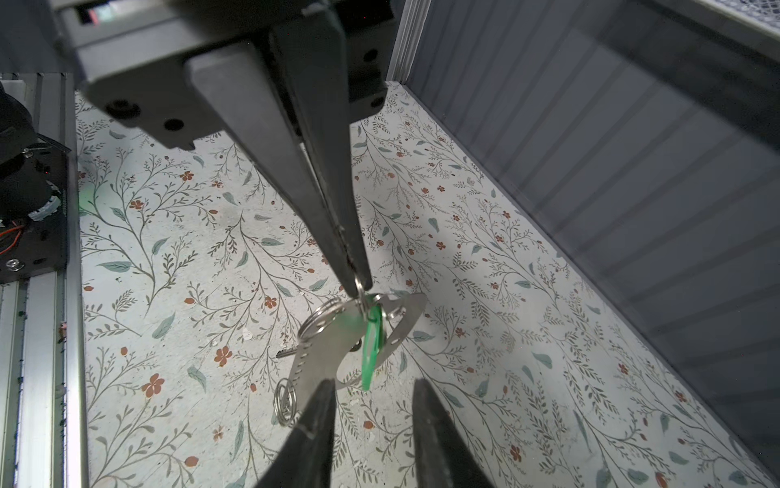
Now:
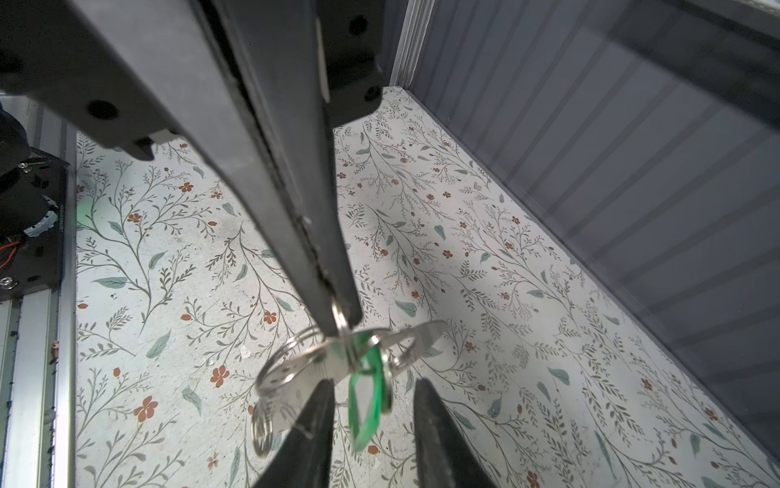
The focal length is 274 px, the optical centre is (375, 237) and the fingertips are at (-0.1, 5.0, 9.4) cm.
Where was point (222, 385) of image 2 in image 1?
[226, 364]
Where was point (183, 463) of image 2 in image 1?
[190, 435]
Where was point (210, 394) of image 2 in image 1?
[214, 372]
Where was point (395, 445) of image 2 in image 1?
[389, 421]
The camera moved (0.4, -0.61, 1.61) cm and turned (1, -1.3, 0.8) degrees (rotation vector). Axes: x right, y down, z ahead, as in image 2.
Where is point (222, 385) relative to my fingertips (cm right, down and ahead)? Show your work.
In image 1: (226, 364)
Lens distortion: small, but non-square pixels can throw off triangulation
Estimated depth ≈ 28.6 cm
Right of the camera ≈ -16.0 cm
Down from the camera ≈ 14.5 cm
From the fingertips = (right, down, depth) − fingertips = (-16.0, 14.5, 28.6) − (-0.1, 5.0, 9.4) = (-15.9, 9.5, 19.2) cm
Between the fingers? no
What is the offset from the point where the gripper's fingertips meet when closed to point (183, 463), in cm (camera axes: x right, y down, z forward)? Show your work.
In image 1: (190, 435)
Lens distortion: small
Without the rotation = (190, 435) rotated by (-1, 1.3, -0.8) degrees = (199, 442)
Shift in y = 442 − 463 = -21 px
Pixels from centre = 442 − 237 = 205 px
Depth = (focal length × move down − pixels from centre × move ahead) ÷ shift = (274 × (-0.61) − 205 × 1.61) ÷ (-21) = (-167.14 − 330.05) ÷ (-21) = -497.19 ÷ (-21) = 23.7 cm
Right of the camera ≈ -16.6 cm
Down from the camera ≈ 18.4 cm
From the fingertips = (right, down, depth) − fingertips = (-16.6, 18.4, 23.7) − (-0.1, 5.0, 9.4) = (-16.5, 13.4, 14.3) cm
Between the fingers? no
